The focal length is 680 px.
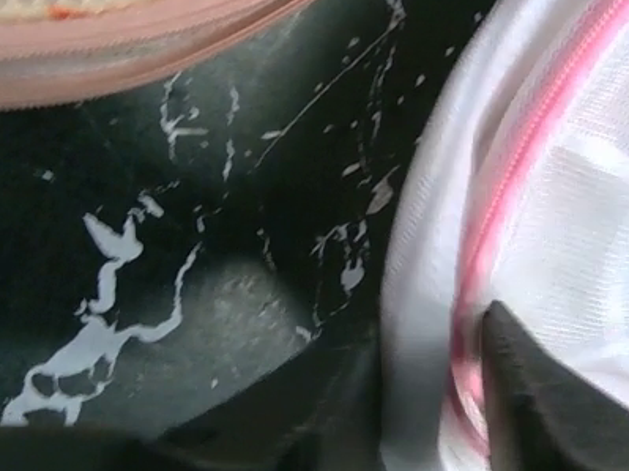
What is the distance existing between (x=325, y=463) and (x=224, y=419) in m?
0.016

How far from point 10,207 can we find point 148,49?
0.161ft

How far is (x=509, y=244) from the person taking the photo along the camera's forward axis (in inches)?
4.97

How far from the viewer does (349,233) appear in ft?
0.573

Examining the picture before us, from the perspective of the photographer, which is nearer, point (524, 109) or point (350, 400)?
point (350, 400)

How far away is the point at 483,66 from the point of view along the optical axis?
119 millimetres

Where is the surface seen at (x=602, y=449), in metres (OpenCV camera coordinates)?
(0.030, 0.022, 0.067)

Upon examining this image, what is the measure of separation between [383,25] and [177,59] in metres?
0.055

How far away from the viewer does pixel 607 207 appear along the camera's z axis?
0.132 metres

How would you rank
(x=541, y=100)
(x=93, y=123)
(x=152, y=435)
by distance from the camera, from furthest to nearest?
1. (x=152, y=435)
2. (x=93, y=123)
3. (x=541, y=100)

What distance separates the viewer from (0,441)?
0.037 metres

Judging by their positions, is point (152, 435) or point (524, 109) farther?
point (152, 435)

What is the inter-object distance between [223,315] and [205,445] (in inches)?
3.85

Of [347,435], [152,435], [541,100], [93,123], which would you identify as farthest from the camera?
[152,435]

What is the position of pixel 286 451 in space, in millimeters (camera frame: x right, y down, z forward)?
(-3, 21, 69)

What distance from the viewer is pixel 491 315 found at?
0.125 metres

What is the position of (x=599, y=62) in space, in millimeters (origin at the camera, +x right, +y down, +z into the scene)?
(51, -31, 115)

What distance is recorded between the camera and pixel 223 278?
0.168m

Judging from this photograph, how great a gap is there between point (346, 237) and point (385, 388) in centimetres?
5.2

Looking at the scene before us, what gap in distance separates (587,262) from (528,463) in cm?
7.8

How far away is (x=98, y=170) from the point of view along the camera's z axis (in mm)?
152

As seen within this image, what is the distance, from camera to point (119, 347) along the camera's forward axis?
16.6cm

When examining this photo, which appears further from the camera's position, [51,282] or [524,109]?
[51,282]
